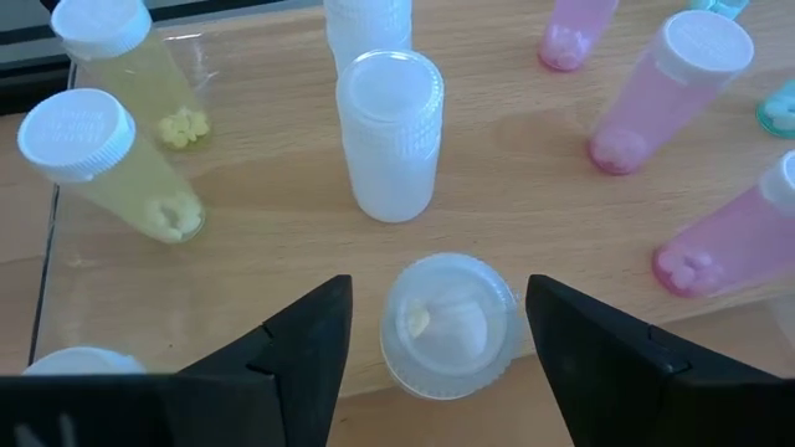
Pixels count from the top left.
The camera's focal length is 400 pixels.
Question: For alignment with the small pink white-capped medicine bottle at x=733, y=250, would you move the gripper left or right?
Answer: right

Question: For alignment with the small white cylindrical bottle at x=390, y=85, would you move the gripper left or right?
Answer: left

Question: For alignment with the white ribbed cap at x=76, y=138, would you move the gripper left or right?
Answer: left

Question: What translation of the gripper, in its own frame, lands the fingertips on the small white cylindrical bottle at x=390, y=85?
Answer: 0.01 metres to the left, 0.05 metres up and 0.03 metres forward

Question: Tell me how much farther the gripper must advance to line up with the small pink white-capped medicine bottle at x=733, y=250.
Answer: 0.02 metres

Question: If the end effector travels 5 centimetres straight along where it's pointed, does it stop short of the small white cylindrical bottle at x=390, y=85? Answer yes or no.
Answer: no

